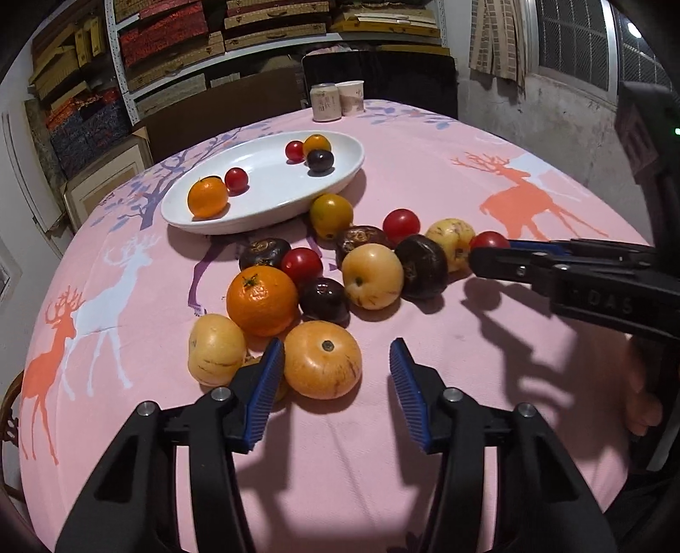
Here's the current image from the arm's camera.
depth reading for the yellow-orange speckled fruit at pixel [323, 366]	5 inches
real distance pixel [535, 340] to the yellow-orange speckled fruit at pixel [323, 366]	6 inches
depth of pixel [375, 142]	15 inches
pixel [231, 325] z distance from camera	6 inches
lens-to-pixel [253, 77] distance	39 inches
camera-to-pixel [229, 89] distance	39 inches
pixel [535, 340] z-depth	5 inches
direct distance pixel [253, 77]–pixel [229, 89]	5 inches
